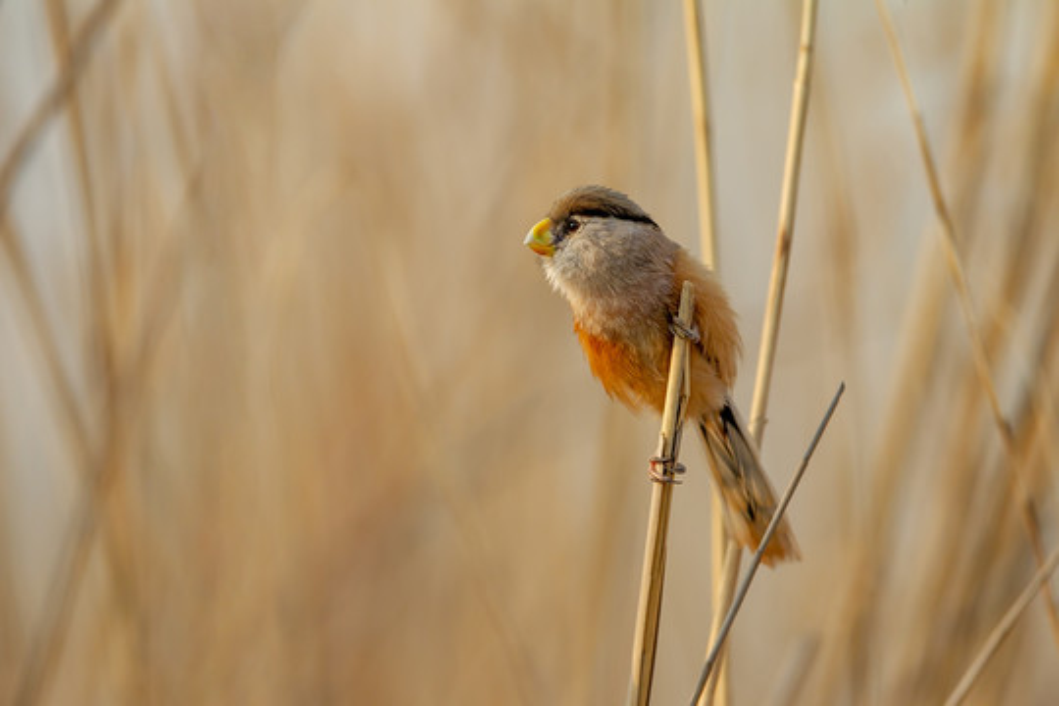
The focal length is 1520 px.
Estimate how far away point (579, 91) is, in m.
0.70
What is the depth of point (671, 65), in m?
0.67
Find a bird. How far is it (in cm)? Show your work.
Pixel: (642, 338)
Edges: (567, 193), (795, 557)
Apparent size = sqrt((795 - 567)^2 + (557 - 193)^2) = 430 px
Physical size: about 14.8 cm
Depth = focal length * physical size / apparent size = 1520 * 14.8 / 430 = 52.3 cm
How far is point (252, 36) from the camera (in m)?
0.68
